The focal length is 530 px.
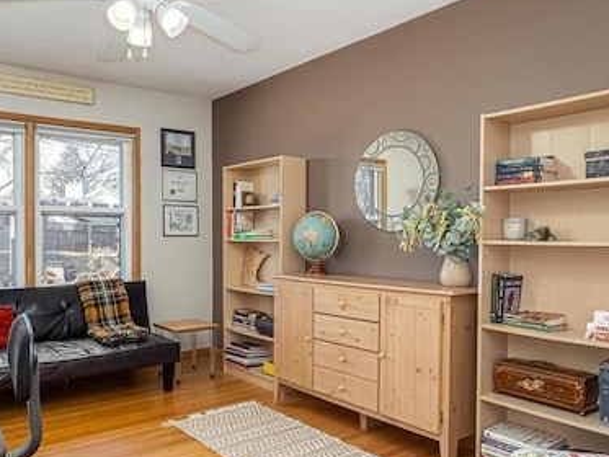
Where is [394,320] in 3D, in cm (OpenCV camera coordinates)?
(49, 51, 300)

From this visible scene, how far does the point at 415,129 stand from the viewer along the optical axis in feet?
11.4

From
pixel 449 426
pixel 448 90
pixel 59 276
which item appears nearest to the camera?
pixel 449 426

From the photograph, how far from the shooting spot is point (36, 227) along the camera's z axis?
163 inches

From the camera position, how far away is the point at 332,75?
402cm

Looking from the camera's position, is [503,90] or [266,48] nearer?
[503,90]

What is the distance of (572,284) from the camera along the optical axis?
276 centimetres

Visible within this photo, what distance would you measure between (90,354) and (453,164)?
8.92 feet

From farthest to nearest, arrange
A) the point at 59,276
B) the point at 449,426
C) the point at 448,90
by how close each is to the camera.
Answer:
the point at 59,276, the point at 448,90, the point at 449,426

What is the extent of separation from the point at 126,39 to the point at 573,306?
2.48 m

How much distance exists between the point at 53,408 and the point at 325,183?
254cm

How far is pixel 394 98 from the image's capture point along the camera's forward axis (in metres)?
3.59

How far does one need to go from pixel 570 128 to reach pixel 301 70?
215 centimetres

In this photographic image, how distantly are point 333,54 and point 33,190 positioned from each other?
261 cm

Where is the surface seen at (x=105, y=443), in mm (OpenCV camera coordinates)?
(-1155, 1244, 2926)

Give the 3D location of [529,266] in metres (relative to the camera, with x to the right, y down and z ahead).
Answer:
(1.16, 0.20, 2.90)

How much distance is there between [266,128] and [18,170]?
2.09 m

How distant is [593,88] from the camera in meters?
2.72

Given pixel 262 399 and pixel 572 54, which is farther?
pixel 262 399

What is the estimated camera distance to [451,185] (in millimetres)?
3282

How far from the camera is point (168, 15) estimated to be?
2.14m

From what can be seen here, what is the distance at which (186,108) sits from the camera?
509cm

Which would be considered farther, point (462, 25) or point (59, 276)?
point (59, 276)
